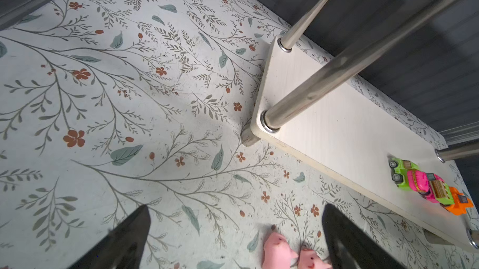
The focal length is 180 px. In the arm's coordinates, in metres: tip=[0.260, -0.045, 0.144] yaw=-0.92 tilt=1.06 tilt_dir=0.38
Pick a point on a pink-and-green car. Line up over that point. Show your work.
Pink-and-green car: at (410, 179)
Where the gripper would land: (183, 221)
Offset right in the picture: about 0.326 m
Offset up in the picture: about 0.050 m
Picture right, in the arm's axes = (cos(yaw), sin(yaw)) = (cos(-0.92), sin(-0.92)) = (0.606, -0.796)
Picture up, in the arm's axes = (-sin(yaw), cos(yaw)) = (0.796, 0.606)
Move = offset right * picture right + offset up * picture up = 0.326 * (0.606, -0.796) + 0.050 * (0.796, 0.606) = (0.237, -0.229) m
Target = tip + move = (0.260, -0.045) + (0.237, -0.229) = (0.497, -0.274) m
Length of the move = sqrt(0.237^2 + (-0.229)^2) = 0.330 m
Already lined up (within 0.02 m)? 0.330 >= 0.02, so no
